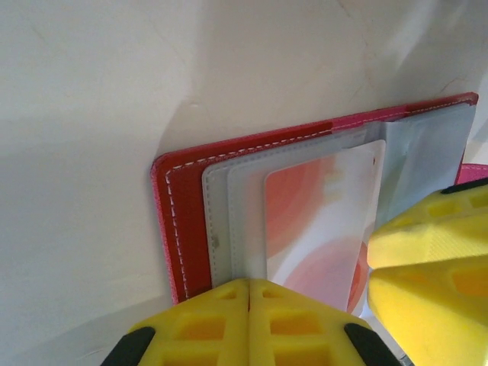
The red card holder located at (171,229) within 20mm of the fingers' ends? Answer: no
